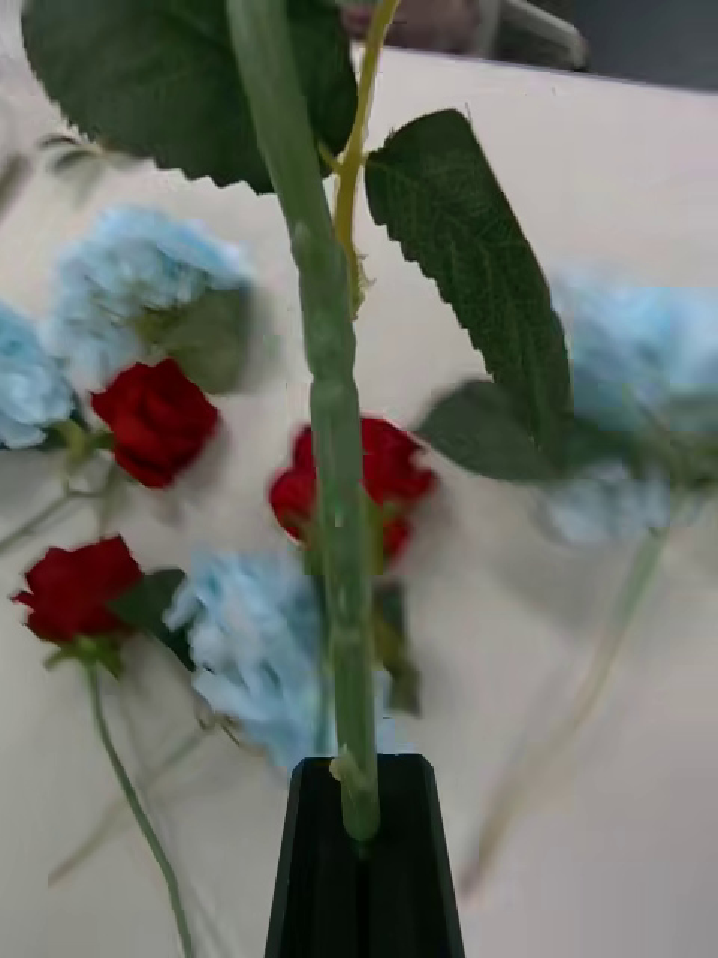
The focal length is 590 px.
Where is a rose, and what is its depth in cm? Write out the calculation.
Pixel: (157, 424)
Endpoints: (115, 378), (190, 462)
Span in the image = sqrt((190 - 115)^2 + (462 - 378)^2) = 113 px
Physical span: about 7.9 cm
Distance = focal length * physical span / span in the image = 590 * 7.9 / 113 = 41.2 cm
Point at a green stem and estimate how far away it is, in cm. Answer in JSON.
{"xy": [93, 680], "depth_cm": 38.6}
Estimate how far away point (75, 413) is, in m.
0.51
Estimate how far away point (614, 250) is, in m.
0.35
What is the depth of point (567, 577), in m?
0.31
